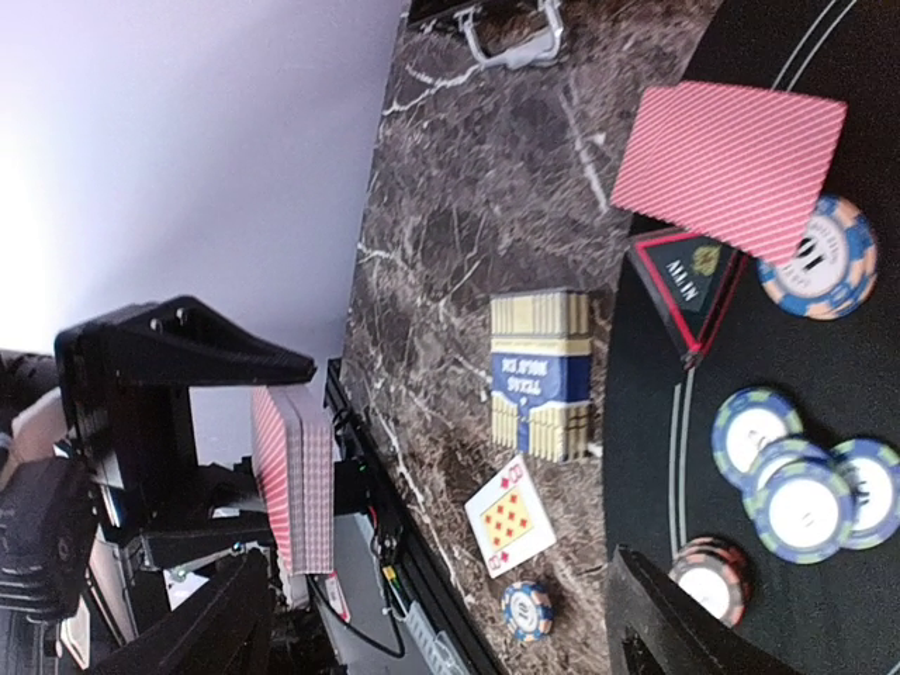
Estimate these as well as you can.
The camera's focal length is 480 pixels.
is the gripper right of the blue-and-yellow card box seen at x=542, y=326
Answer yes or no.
No
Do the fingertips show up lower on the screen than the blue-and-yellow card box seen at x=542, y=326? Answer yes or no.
Yes
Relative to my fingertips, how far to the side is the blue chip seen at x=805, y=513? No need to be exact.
Right: 13 cm
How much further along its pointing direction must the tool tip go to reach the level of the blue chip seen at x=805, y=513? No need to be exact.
Roughly 3 cm
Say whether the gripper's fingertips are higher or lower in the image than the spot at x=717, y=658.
Higher
